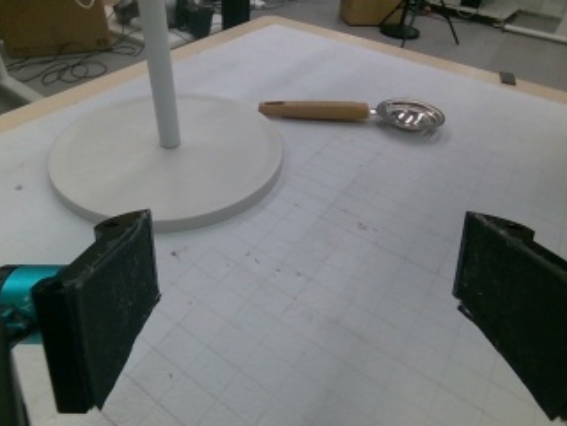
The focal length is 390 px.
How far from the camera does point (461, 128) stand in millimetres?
441

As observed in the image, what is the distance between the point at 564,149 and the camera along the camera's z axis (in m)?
0.425

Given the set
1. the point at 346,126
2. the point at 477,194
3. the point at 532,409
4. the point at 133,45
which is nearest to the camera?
the point at 532,409

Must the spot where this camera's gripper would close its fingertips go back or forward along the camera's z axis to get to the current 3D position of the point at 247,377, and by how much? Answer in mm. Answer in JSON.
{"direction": "forward", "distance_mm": 96}

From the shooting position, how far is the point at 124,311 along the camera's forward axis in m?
0.080

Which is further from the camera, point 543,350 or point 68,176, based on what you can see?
point 68,176

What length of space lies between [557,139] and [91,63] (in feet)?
6.940

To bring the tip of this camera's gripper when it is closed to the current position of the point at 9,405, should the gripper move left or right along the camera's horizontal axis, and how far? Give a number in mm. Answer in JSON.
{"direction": "left", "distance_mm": 37}

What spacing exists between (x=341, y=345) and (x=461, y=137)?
29.9 centimetres

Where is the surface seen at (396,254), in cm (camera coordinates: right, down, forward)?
(8.3, 3.1, 28.8)

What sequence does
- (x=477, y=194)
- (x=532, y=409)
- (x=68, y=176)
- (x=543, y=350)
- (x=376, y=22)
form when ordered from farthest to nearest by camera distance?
(x=376, y=22)
(x=477, y=194)
(x=68, y=176)
(x=532, y=409)
(x=543, y=350)

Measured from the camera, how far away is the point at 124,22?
2.314 m

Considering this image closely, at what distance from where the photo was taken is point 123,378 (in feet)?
0.667

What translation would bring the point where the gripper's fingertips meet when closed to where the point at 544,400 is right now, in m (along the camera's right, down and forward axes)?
(0.042, 0.026, -0.043)

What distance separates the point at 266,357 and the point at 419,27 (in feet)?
10.364

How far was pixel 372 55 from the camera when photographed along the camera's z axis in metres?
0.591

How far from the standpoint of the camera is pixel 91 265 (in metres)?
0.068

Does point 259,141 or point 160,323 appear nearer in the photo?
point 160,323

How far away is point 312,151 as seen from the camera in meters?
0.381

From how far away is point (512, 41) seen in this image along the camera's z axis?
2.785 meters

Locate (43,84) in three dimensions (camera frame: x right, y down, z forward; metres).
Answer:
(-1.123, -0.601, 1.741)

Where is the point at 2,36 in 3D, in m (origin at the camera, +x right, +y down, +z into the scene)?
(-1.407, -0.884, 1.853)

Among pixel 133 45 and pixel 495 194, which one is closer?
pixel 495 194

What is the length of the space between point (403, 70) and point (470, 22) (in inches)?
122.47

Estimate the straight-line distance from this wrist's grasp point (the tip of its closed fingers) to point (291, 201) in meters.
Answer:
0.210

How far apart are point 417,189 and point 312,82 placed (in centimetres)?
22.7

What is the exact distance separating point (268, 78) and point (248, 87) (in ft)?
0.129
